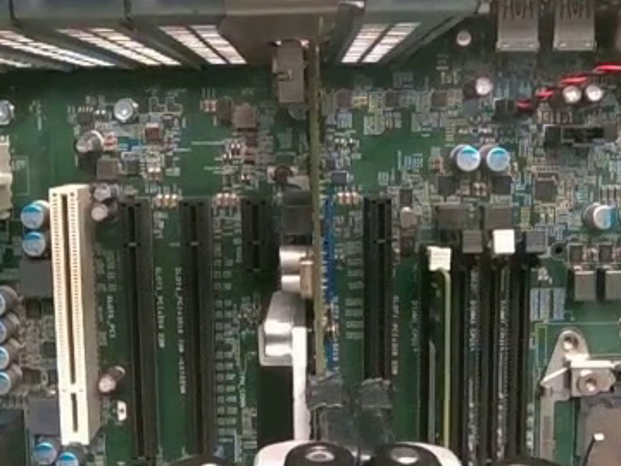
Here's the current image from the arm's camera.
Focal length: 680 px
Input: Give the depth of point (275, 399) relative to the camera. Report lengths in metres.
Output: About 0.16 m.
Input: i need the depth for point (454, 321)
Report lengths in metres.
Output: Estimated at 0.23 m.
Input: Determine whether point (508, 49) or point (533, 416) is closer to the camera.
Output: Point (508, 49), it seems.
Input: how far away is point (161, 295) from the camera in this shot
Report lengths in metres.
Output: Roughly 0.24 m from the viewpoint.
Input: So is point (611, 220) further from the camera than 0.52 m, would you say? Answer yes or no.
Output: No
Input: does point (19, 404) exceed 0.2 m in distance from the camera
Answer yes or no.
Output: Yes
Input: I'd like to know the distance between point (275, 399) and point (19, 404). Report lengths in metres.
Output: About 0.13 m apart.
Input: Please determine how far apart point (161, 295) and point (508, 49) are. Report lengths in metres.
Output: About 0.14 m apart.
